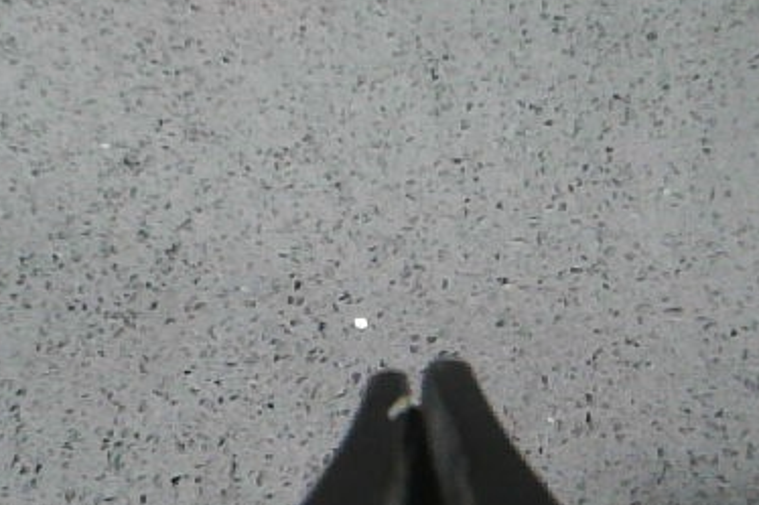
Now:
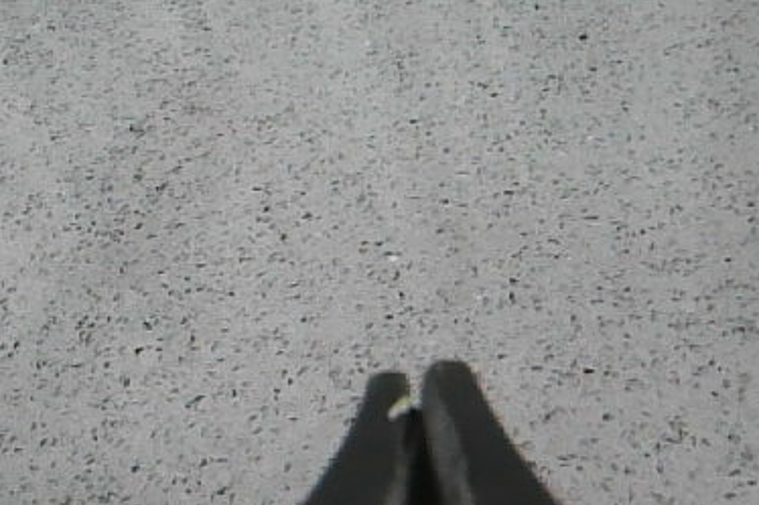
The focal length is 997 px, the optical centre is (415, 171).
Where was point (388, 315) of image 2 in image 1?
hidden
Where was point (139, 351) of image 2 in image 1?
[176, 482]
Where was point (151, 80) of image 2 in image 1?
[139, 88]
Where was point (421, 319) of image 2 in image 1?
hidden
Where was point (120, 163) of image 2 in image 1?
[120, 213]
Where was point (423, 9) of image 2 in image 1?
out of view
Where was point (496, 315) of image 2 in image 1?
[569, 444]
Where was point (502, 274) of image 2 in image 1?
[572, 388]
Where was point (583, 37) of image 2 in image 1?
[647, 40]
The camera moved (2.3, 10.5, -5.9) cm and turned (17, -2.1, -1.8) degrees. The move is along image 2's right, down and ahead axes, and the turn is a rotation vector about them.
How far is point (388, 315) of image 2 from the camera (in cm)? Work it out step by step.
Same point in image 1: hidden, so can't triangulate
Depth by eye: about 29.3 cm
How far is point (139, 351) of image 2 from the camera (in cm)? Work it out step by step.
Same point in image 1: (176, 482)
Lens distortion: small
With the camera's turn undone = (176, 482) rotated by (-17, 2.1, 1.8) degrees = (165, 838)
Disparity in y = 838 - 351 = 487 px
Pixels from centre = 838 - 171 = 667 px
Depth = (focal length * move down - pixels from centre * move ahead) / disparity = (997 * 10.5 - 667 * (-5.9)) / 487 = (10468.5 - (-3935.3)) / 487 = 14403.8 / 487 = 29.6 cm
